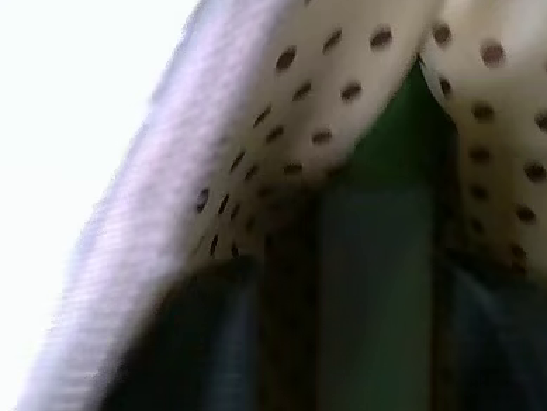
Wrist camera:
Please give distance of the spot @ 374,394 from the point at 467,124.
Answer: 5.2 cm.
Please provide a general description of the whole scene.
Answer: The photo is a blurry close-up of a pale surface with dark dots, with a bright white area at the upper left. A green shape with a pointed top and a duller lower part is visible in the shadows near the centre. Dark, indistinct shapes, probably the gripper's fingers, appear along the bottom.
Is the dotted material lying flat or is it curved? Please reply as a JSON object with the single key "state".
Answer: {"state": "curved"}
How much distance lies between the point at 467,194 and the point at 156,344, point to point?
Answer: 6.0 cm.
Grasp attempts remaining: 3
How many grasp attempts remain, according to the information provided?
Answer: 3 grasp attempts
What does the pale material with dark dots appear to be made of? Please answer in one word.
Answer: Fabric
